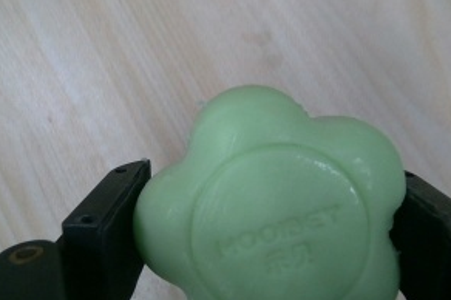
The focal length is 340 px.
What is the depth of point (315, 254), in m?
0.069
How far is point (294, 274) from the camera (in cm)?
6.9
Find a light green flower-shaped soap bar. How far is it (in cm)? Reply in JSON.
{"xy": [263, 217], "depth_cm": 6.7}
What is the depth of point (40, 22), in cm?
13.9
